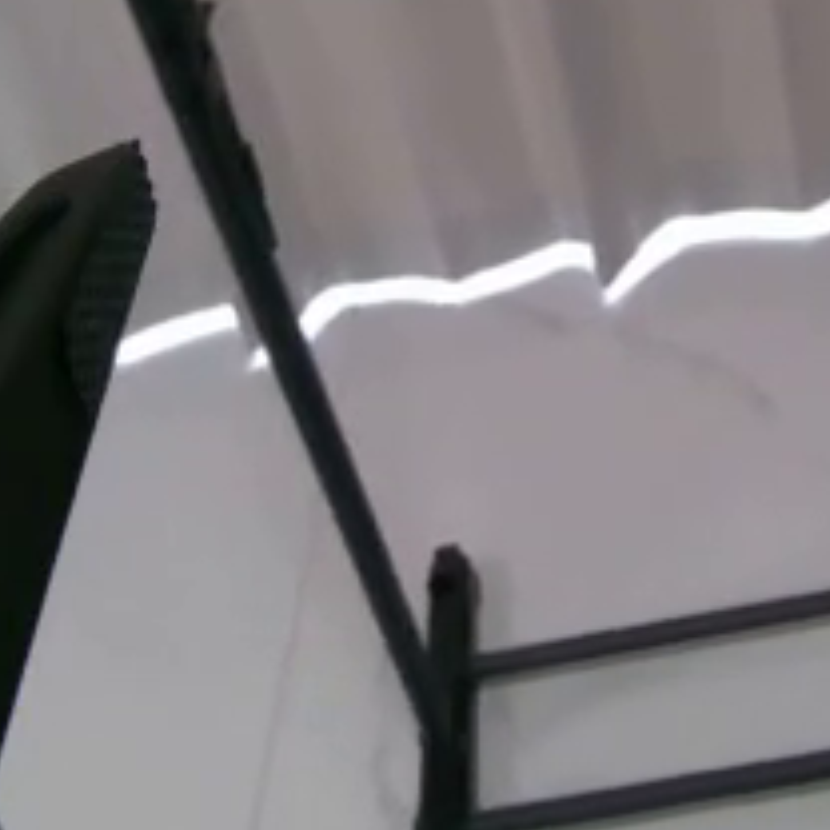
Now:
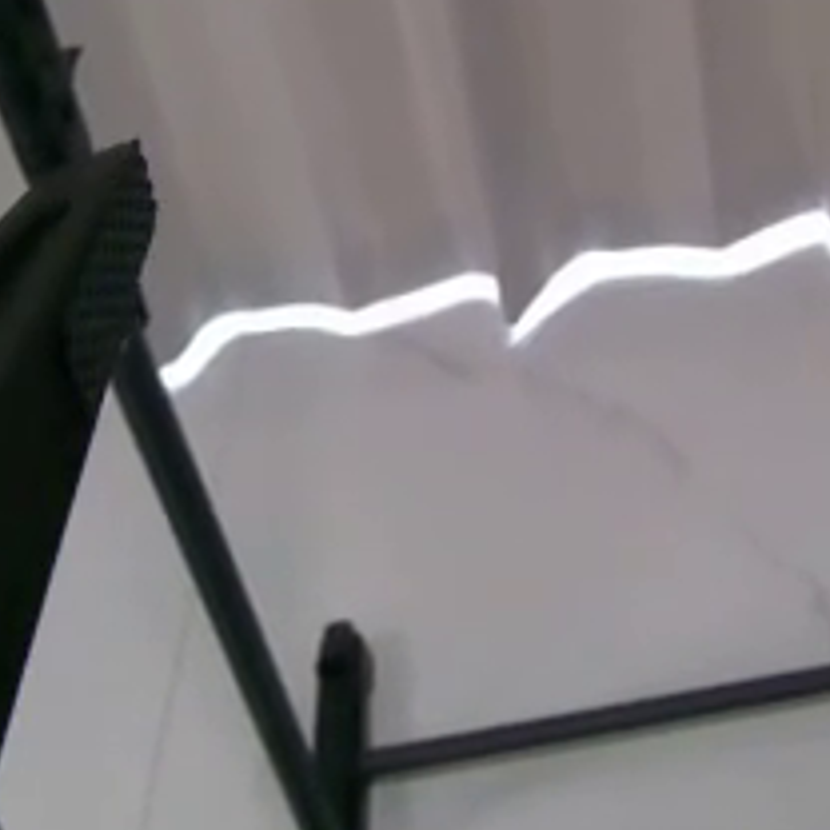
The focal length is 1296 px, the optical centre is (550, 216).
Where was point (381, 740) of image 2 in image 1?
[488, 646]
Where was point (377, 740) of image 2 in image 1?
[484, 646]
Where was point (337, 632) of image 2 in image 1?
[446, 554]
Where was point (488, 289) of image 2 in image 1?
[583, 256]
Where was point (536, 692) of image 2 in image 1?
[631, 608]
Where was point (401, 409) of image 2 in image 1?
[502, 363]
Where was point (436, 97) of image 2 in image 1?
[530, 70]
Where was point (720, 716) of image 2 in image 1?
[803, 626]
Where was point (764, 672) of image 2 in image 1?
out of view
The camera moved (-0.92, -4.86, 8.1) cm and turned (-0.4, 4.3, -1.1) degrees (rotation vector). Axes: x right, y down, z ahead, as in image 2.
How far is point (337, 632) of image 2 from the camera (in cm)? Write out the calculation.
In image 1: (446, 554)
Lens distortion: small
Corrected for the turn = (446, 554) rotated by (0.4, -4.3, 1.1) degrees = (341, 544)
Disparity in y = 544 - 632 = -88 px
Pixels from centre = 544 - 216 = 328 px
Depth = (focal length * move down - pixels from centre * move ahead) / disparity = (1296 * (-4.86) - 328 * 8.1) / (-88) = (-6298.56 - 2656.8) / (-88) = -8955.36 / (-88) = 101.8 cm
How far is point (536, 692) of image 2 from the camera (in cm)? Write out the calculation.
In image 1: (631, 608)
Lens distortion: small
Corrected for the turn = (631, 608) rotated by (0.4, -4.3, 1.1) degrees = (526, 598)
Disparity in y = 598 - 692 = -94 px
Pixels from centre = 598 - 216 = 382 px
Depth = (focal length * move down - pixels from centre * move ahead) / disparity = (1296 * (-4.86) - 382 * 8.1) / (-94) = (-6298.56 - 3094.2) / (-94) = -9392.76 / (-94) = 99.9 cm
